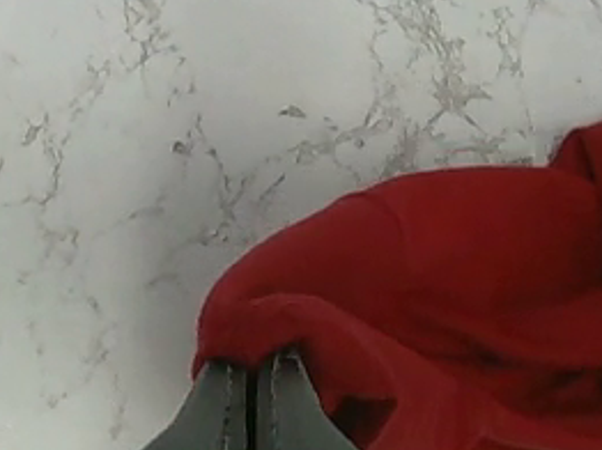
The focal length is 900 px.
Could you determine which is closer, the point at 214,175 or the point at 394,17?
the point at 214,175

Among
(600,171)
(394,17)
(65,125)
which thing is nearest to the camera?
(65,125)

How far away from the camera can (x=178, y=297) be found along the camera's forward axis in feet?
1.411

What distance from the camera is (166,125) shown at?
44.9 cm

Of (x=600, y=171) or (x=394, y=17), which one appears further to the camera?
(x=394, y=17)

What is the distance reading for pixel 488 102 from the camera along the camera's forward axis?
0.503 m

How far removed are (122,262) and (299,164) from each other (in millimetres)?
104

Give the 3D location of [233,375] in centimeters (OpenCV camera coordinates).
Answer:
(-0.9, 2.1, 12.4)

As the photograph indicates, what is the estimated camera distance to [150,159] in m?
0.443

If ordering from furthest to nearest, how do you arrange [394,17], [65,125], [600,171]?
[394,17] → [600,171] → [65,125]

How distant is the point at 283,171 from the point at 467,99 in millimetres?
115

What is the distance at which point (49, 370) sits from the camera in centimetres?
40.5

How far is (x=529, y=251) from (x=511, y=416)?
0.249 feet

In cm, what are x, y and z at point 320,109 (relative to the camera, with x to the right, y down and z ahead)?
(1.0, -6.0, 47.4)

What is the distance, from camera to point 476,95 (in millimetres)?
503

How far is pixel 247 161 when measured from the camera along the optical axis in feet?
1.496

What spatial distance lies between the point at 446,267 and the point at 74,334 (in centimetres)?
17.2

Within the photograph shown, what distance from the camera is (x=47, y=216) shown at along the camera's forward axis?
16.60 inches

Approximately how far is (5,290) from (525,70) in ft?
1.005

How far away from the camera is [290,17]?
483 millimetres

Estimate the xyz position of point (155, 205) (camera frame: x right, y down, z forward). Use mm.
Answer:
(-71, -9, 437)

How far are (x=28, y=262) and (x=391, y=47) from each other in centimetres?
22.5
